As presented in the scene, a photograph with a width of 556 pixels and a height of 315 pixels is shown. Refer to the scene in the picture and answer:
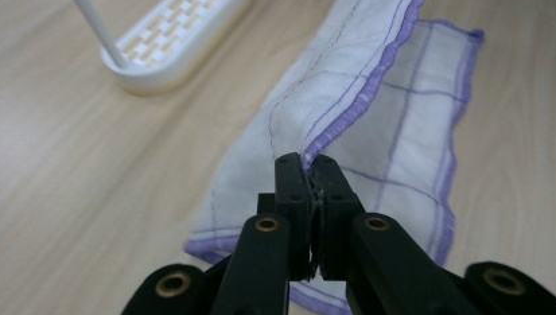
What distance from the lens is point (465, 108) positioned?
8.90 inches

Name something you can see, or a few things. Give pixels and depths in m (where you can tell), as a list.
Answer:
- rack (174, 45): 0.244 m
- cloth (372, 96)

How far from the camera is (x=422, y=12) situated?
281 millimetres

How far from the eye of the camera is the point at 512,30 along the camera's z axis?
0.267 metres

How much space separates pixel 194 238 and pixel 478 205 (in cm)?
18.4

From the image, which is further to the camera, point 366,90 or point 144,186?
point 144,186

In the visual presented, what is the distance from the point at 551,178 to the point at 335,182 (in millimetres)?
203

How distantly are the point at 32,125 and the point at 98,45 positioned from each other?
0.092m

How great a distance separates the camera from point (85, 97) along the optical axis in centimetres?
23.4

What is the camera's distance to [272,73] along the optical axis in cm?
24.4

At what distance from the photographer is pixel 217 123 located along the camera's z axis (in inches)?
8.70

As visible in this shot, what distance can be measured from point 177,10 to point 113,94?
0.325 ft

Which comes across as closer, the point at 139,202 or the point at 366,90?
the point at 366,90

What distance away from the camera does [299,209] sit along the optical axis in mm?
76

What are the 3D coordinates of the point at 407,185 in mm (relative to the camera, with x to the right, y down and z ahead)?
(87, 19, 196)

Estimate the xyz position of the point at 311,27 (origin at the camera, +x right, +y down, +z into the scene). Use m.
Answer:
(0.032, -0.121, 0.271)

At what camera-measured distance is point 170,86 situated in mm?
232

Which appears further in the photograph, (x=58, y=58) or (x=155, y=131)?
(x=58, y=58)
